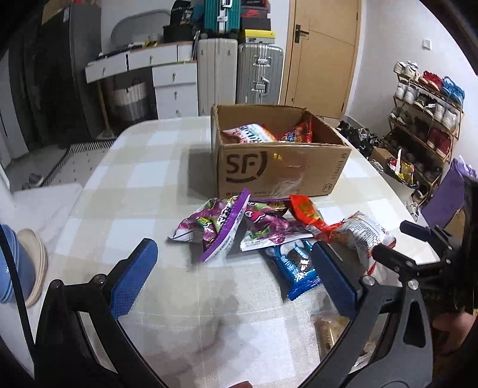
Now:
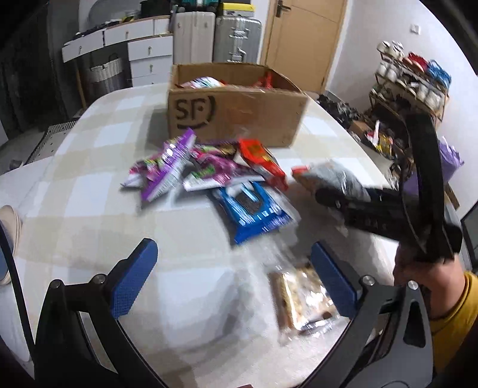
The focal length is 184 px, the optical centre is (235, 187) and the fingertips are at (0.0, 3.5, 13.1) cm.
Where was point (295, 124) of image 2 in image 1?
[336, 174]
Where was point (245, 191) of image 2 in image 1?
[296, 249]
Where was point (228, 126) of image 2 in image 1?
[276, 179]
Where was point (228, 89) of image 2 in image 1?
[279, 144]
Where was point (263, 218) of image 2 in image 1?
[312, 273]
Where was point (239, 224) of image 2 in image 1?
[293, 282]
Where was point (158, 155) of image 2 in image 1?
[211, 213]
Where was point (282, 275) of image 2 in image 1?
[327, 323]
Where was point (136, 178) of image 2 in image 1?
[185, 233]
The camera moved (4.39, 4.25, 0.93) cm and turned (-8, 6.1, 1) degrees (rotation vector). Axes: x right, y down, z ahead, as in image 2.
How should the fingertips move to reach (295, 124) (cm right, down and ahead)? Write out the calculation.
In image 1: (336, 174)
Lens distortion: too large to triangulate
Estimated depth: about 29.8 cm
Right of the camera: about 10.6 cm
Down from the camera: about -11.0 cm
From the fingertips = (right, down, depth) - fingertips = (10.6, -11.0, 29.8) - (0.0, 3.5, 13.1) = (10.6, -14.5, 16.7) cm
Between the fingers? no
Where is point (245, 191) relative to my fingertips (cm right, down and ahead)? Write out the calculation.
In image 1: (296, 249)
Lens distortion: too large to triangulate
Estimated depth: about 22.2 cm
Right of the camera = (x - centre x) * depth / focal length = (245 - 235) * 22.2 / 184 = 1.2 cm
Down from the camera = (y - centre y) * depth / focal length = (191 - 187) * 22.2 / 184 = 0.5 cm
From the fingertips = (right, down, depth) - fingertips = (1.2, 0.5, 22.2) - (0.0, 3.5, 13.1) = (1.2, -3.0, 9.1) cm
Between the fingers? no
